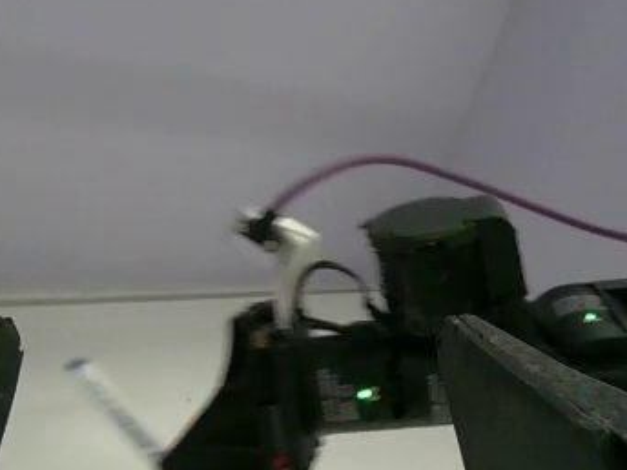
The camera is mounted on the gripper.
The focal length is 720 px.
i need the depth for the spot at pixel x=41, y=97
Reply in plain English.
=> The spot at pixel x=41, y=97 sits about 75.1 centimetres away.
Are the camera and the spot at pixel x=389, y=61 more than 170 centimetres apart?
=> No
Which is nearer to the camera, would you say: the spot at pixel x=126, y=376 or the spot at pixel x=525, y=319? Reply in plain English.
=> The spot at pixel x=525, y=319 is closest.
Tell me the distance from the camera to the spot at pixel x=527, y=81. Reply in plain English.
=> That's 105.2 centimetres.
